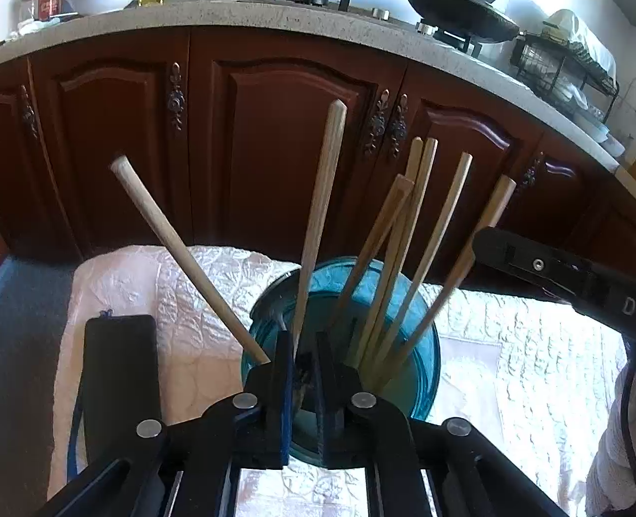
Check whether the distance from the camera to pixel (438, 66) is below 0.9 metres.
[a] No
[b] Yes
[b] Yes
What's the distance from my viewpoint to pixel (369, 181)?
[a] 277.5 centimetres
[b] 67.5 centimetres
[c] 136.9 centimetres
[b] 67.5 centimetres
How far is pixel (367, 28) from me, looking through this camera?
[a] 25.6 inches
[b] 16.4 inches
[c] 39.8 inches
[b] 16.4 inches
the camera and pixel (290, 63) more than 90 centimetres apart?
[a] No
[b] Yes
[a] No
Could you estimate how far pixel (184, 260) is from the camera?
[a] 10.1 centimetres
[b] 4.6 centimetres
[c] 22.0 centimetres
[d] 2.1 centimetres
[a] 10.1 centimetres
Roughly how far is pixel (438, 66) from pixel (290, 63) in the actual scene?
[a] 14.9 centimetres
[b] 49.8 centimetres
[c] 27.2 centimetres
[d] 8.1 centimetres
[c] 27.2 centimetres
